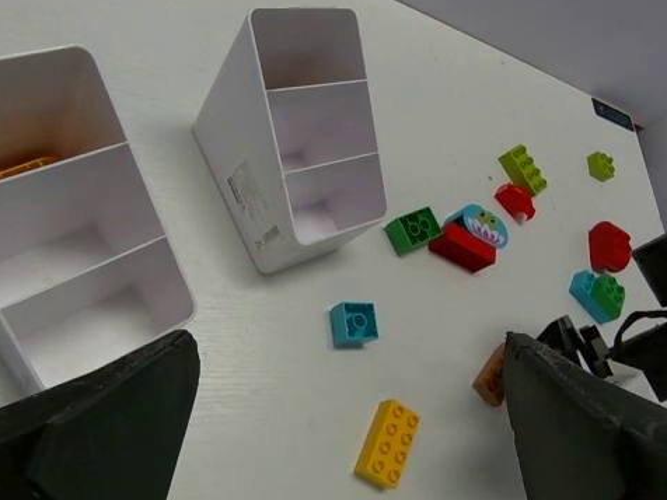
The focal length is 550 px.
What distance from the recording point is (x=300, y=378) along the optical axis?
433 millimetres

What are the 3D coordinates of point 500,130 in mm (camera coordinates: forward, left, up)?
(696, -213, 151)

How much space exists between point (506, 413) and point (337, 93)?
0.34 m

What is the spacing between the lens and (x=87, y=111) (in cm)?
32.2

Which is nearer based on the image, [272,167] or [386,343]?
[272,167]

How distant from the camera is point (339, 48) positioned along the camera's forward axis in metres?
0.43

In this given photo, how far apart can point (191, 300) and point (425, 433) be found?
253mm

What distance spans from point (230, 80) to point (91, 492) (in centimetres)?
34.5

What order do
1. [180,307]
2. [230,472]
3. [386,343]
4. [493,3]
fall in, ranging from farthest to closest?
[493,3]
[386,343]
[230,472]
[180,307]

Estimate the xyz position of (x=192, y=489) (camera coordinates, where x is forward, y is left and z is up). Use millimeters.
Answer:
(365, 94, -161)

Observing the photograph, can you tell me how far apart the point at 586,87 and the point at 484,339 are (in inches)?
20.41

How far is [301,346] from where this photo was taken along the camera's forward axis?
445 mm

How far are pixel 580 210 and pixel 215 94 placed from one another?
528mm

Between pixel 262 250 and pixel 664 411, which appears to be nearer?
pixel 664 411

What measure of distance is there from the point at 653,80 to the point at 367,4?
50.1cm

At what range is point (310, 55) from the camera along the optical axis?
17.36 inches

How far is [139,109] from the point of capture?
45.0cm

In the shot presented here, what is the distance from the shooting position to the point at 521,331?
584 millimetres

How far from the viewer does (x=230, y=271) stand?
1.438 feet

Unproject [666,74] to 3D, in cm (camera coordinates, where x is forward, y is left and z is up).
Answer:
(83.2, -51.6, 27.2)

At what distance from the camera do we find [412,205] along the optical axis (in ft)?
1.86

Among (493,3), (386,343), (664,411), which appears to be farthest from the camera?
(493,3)
